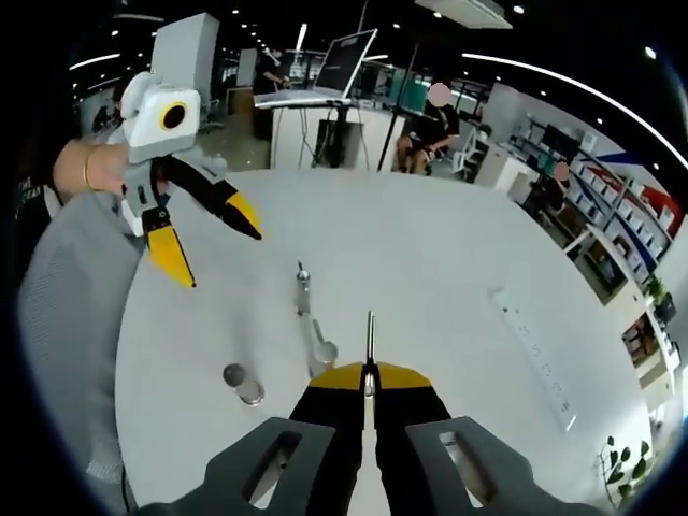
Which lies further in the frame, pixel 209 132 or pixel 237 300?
pixel 209 132

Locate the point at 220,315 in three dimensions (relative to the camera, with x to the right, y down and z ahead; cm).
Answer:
(-16.3, 6.4, 22.9)

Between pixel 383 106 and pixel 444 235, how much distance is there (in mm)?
1937

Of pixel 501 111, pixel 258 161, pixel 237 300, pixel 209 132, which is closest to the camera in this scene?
pixel 237 300

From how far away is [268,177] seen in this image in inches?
18.54

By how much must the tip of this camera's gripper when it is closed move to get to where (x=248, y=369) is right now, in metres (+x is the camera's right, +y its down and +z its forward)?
(-0.117, 0.049, 0.071)

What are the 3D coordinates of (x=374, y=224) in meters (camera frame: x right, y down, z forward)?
(0.030, -0.070, 0.419)

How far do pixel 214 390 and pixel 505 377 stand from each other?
36.1cm

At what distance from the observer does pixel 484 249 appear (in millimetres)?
448

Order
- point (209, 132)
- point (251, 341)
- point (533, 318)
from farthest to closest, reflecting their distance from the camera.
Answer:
point (209, 132), point (533, 318), point (251, 341)

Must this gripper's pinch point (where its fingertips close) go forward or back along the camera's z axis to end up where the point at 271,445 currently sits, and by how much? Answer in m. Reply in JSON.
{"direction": "back", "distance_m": 0.082}

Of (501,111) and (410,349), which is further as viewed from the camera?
(501,111)

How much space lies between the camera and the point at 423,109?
1.386 meters

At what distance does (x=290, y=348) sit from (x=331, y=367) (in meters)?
0.076

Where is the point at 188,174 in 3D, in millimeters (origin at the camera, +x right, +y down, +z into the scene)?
(-157, -81, 156)

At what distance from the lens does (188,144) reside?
0.151m

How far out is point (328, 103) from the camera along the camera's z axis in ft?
1.627

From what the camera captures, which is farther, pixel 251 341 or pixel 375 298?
pixel 375 298

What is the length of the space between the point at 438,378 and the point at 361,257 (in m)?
0.206

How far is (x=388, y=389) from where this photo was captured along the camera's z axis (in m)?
0.079

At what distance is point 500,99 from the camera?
10.999ft

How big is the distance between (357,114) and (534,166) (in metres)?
3.264

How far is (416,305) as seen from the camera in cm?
30.3

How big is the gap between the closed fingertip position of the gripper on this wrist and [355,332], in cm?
13.4

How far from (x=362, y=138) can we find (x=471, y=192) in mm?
1546

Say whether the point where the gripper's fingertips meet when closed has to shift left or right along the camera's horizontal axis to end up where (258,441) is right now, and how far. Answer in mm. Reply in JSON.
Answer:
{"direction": "left", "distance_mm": 32}

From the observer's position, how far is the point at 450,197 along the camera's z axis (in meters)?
0.605
